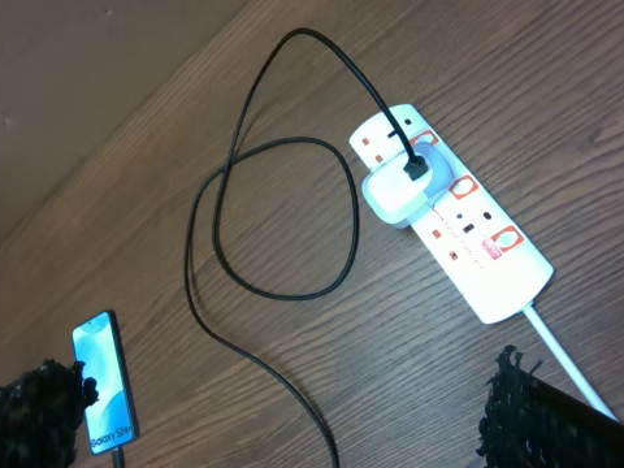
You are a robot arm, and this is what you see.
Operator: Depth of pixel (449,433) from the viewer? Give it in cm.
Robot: around 34.9 cm
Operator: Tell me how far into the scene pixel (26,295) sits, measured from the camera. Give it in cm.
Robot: around 60.3 cm
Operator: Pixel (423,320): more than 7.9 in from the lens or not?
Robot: yep
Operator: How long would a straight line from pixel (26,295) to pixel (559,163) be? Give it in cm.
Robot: around 69.2 cm
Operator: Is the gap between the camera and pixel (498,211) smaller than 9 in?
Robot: nope
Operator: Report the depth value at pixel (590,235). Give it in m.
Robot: around 0.334 m
